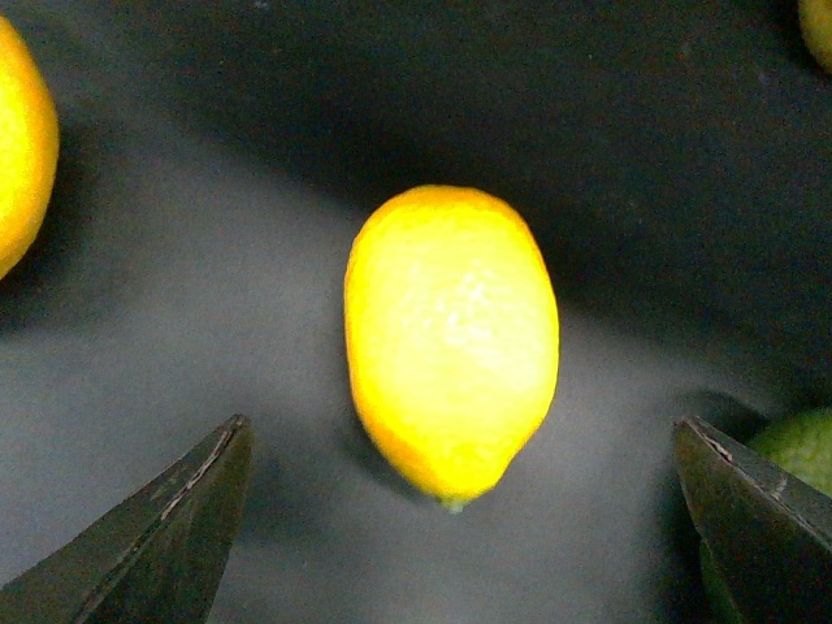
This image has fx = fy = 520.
[request] Does the rounded green fruit appear on the left or right relative to the tool tip?
[reply] right
[request] Straight-line distance, gripper fingertips to the small bright yellow oval lemon, in meters? No need to be exact.
[reply] 0.03 meters
[request] Distance the end effector must still advance to draw level with the rounded green fruit, in meters? No need to be exact.
[reply] 0.04 meters
[request] in my own camera frame should I move up or down so I'm pointing straight at the rounded green fruit
[reply] down
